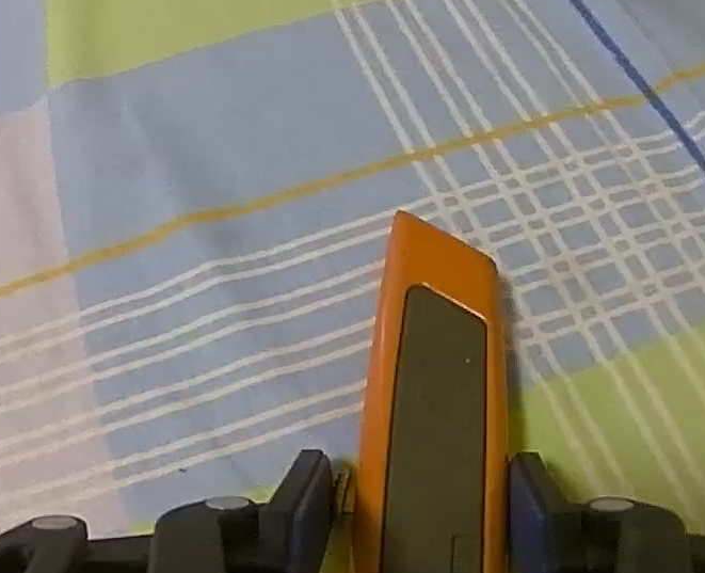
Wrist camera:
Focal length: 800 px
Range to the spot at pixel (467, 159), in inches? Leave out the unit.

8.5

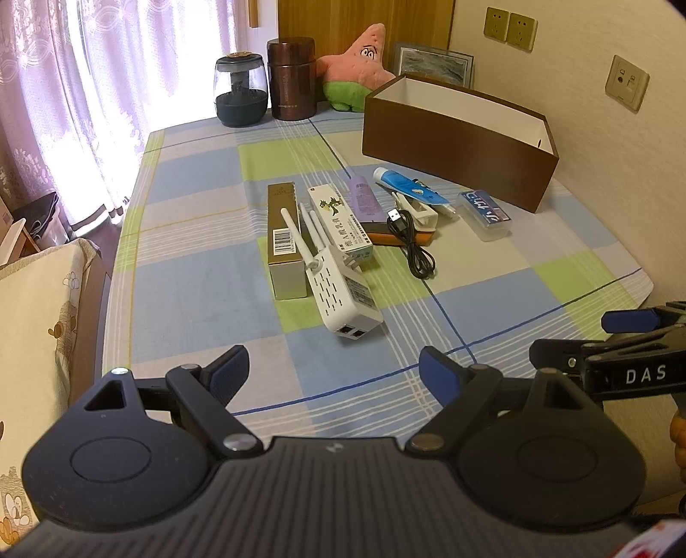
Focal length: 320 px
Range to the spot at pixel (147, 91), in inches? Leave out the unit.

46.3

